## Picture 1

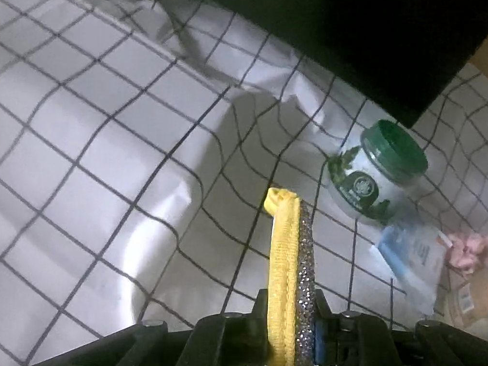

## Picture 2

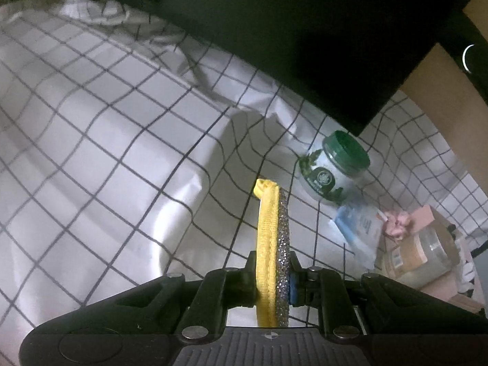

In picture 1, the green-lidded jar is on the right.
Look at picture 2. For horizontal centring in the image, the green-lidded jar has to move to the left.
